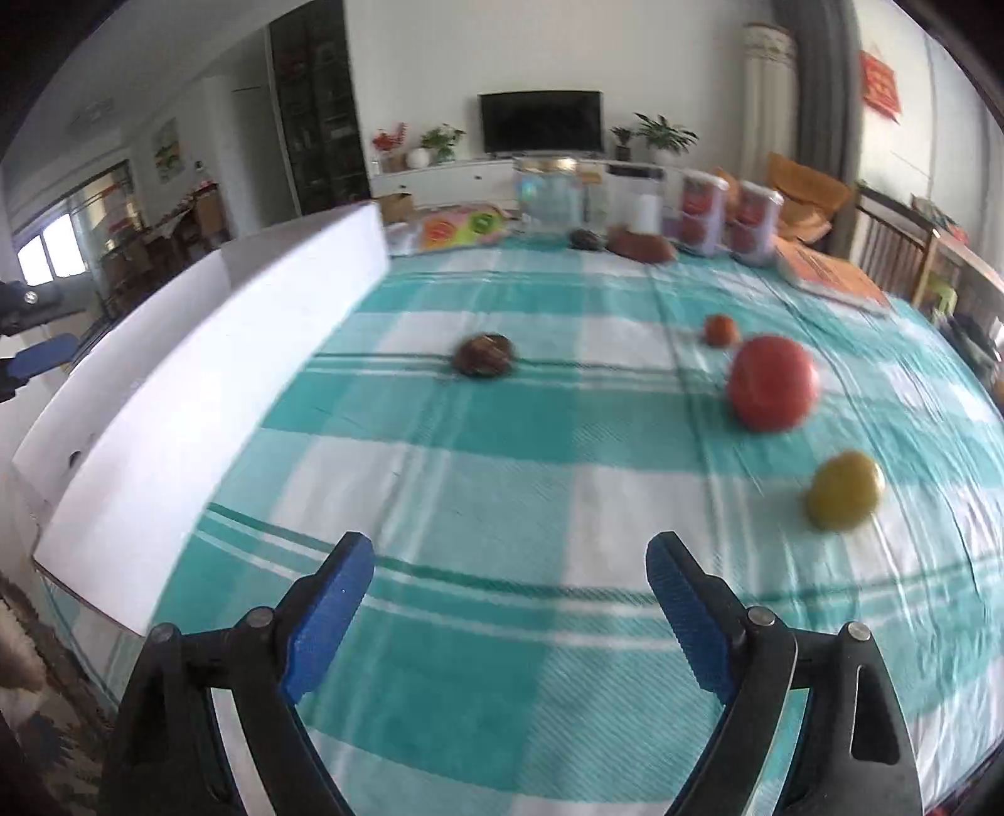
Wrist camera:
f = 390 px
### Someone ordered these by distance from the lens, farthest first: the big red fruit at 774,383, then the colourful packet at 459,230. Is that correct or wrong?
wrong

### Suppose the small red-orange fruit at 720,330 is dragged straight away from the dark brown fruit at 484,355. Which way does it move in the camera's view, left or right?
right

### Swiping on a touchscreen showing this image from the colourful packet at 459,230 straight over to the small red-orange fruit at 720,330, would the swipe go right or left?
right

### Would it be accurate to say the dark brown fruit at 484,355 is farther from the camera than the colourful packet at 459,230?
no

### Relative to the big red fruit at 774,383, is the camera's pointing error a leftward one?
yes

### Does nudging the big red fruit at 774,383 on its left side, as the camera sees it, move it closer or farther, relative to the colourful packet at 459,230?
farther

